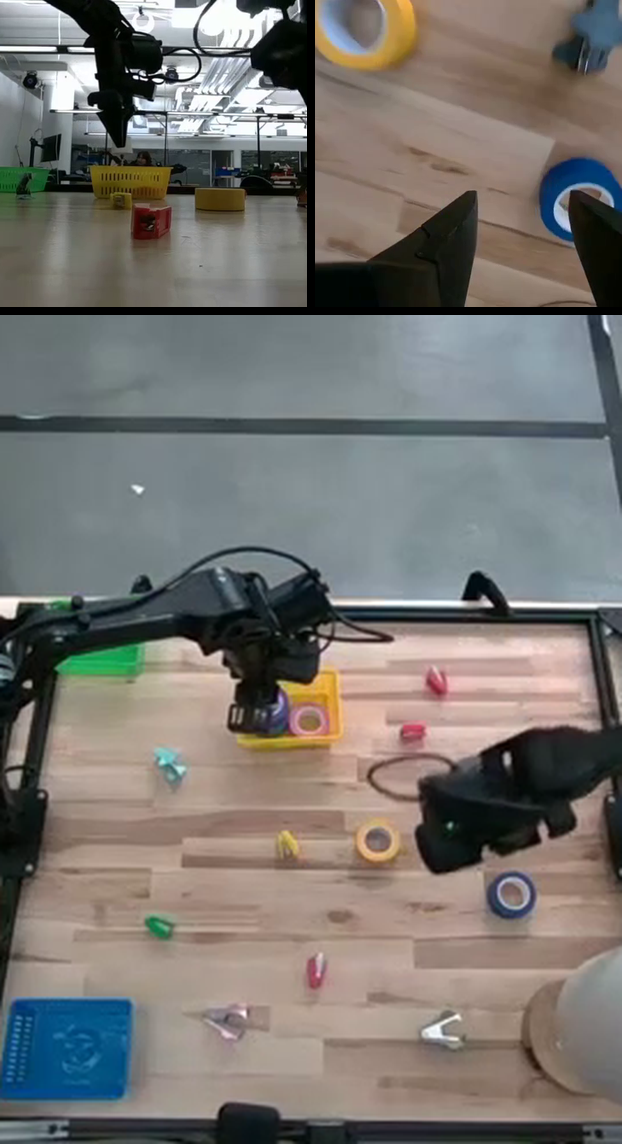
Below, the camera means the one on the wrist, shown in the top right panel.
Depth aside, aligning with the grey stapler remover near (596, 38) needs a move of 47 mm to the right and 62 mm up.
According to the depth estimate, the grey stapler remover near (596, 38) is 165 mm from the camera.
